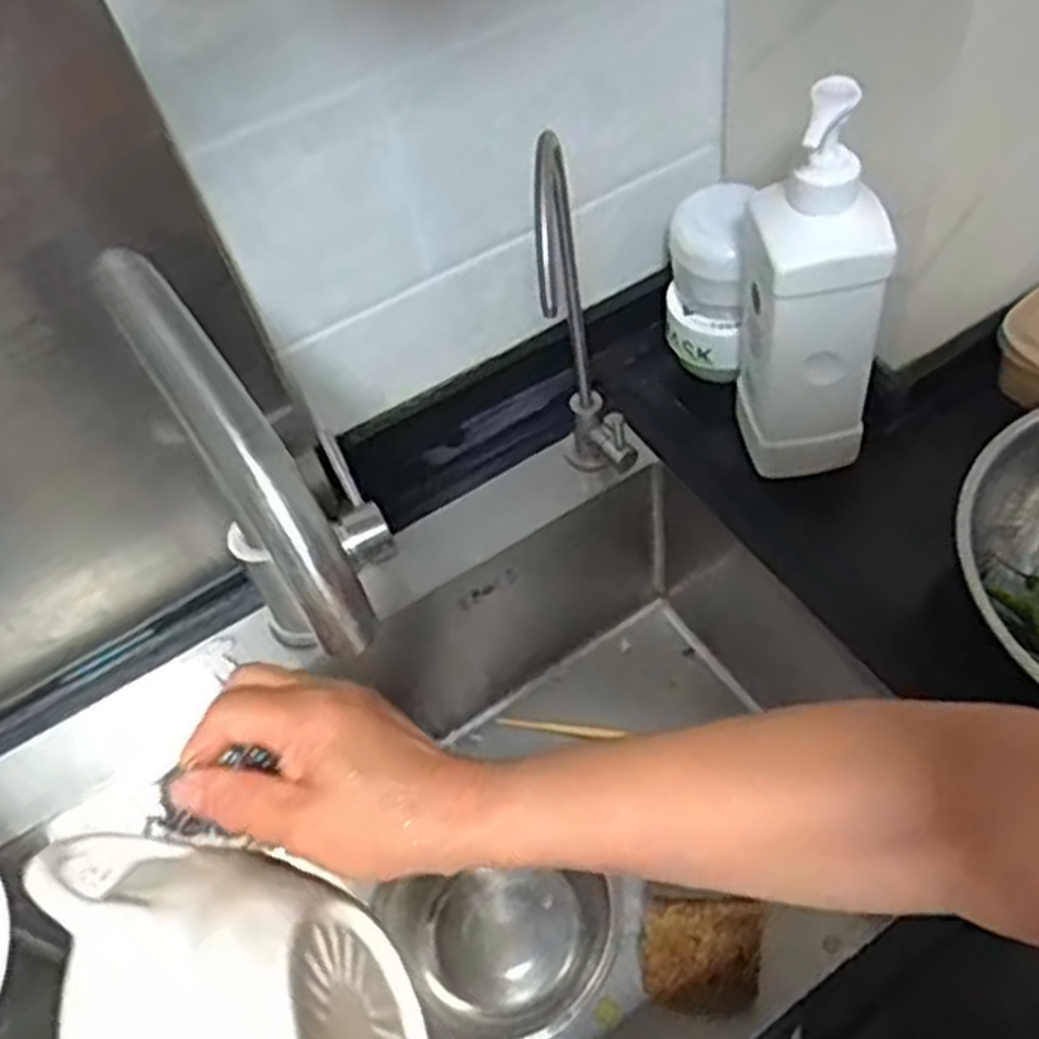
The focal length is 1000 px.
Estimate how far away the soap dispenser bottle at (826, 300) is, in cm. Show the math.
Opposite edges: (823, 78), (810, 474)
Real span ≈ 25.3 cm
Apparent span = √((823 − 810)² + (474 − 78)²) = 396 px
Depth = focal length × real span ÷ apparent span = 1000 × 25.3 ÷ 396 = 63.9 cm
